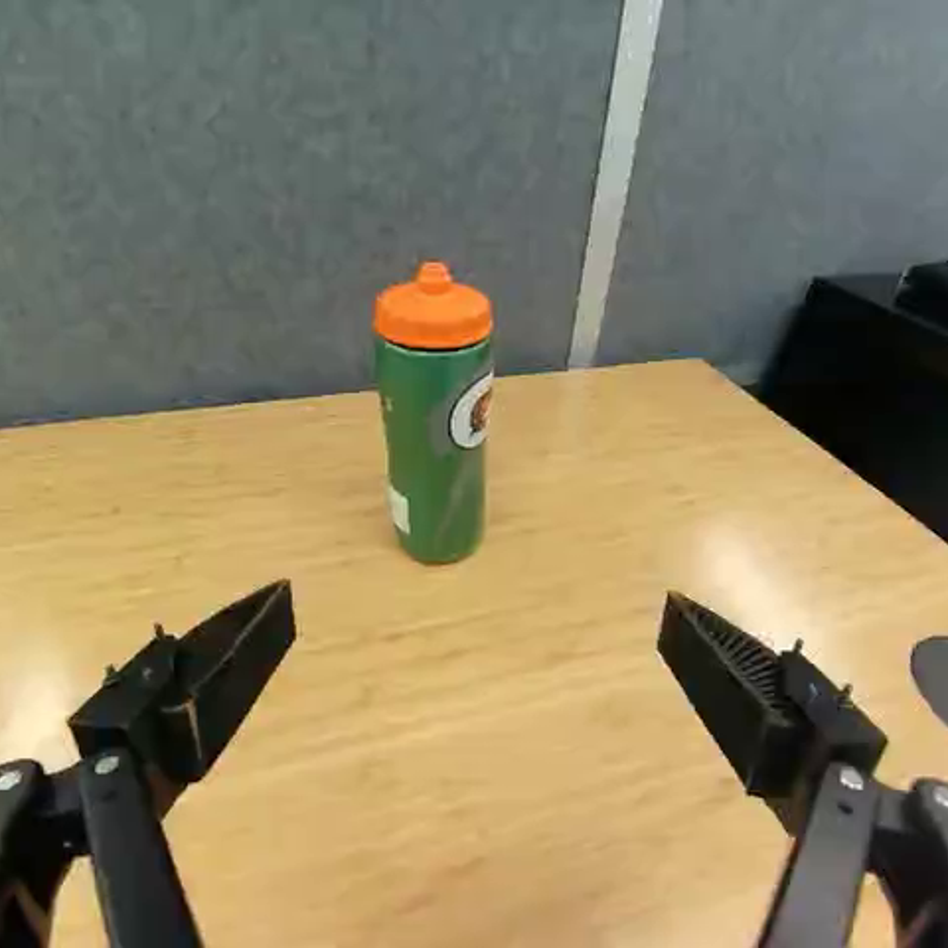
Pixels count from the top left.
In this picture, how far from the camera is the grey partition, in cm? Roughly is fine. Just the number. 46
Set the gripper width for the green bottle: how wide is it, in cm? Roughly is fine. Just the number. 7
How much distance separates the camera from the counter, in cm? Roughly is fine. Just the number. 26
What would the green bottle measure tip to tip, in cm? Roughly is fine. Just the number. 21
